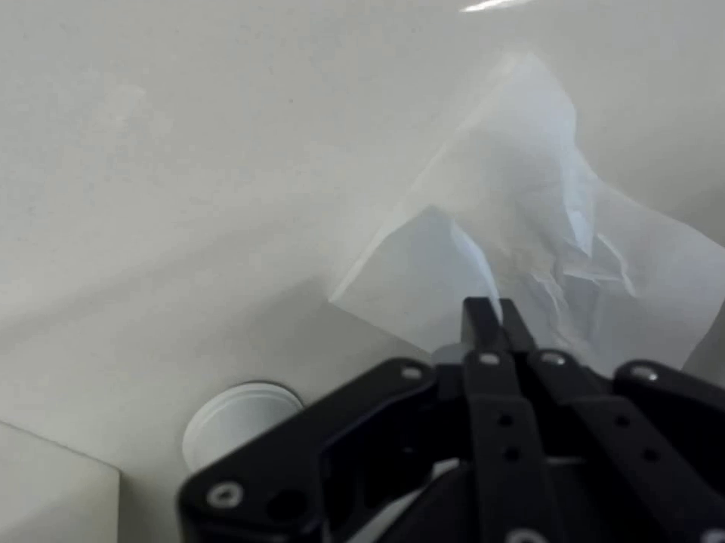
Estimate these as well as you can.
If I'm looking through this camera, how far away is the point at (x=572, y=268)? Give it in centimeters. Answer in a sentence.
From where the picture was taken, the point at (x=572, y=268) is about 25.9 cm away.
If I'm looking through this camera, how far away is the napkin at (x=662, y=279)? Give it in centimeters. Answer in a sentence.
From where the picture was taken, the napkin at (x=662, y=279) is about 27.8 cm away.
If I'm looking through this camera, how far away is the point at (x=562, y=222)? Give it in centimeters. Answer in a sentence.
From where the picture was taken, the point at (x=562, y=222) is about 25.0 cm away.
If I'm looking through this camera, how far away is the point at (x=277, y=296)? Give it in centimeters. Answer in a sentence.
From where the picture was taken, the point at (x=277, y=296) is about 22.0 cm away.
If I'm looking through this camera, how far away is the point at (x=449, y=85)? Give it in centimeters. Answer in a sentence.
From where the picture was taken, the point at (x=449, y=85) is about 21.2 cm away.
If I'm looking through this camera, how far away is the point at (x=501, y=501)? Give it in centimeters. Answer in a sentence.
From where the picture was taken, the point at (x=501, y=501) is about 7.5 cm away.
